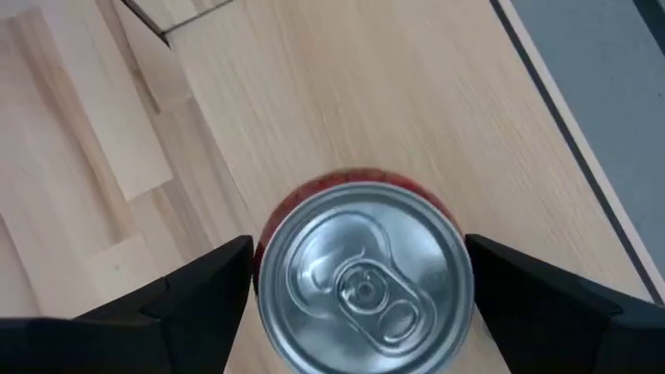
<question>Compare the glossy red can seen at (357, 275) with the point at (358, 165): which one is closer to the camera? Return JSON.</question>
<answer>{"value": "glossy red can seen at (357, 275)"}</answer>
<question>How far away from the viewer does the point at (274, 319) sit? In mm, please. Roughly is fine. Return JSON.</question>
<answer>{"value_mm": 82}</answer>
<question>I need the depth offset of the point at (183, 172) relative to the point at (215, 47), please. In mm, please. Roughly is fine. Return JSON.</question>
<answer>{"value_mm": 43}</answer>
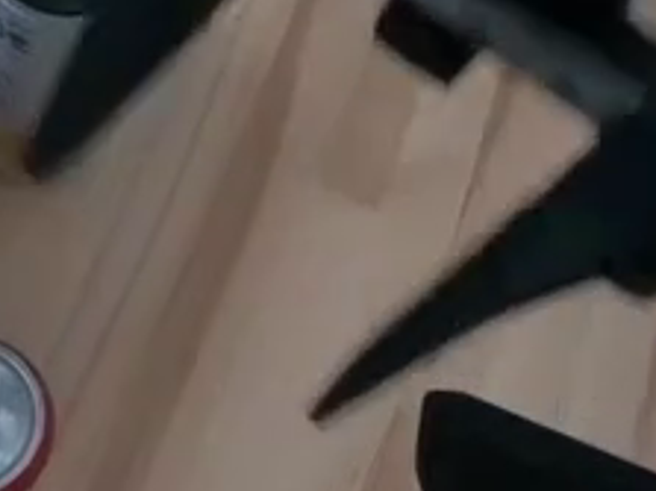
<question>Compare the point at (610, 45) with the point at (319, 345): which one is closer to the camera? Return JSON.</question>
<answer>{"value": "point at (610, 45)"}</answer>
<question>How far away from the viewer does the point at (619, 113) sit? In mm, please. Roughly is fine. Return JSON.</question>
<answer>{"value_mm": 195}</answer>
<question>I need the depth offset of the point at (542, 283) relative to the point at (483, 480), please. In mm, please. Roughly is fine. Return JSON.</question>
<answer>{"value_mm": 78}</answer>
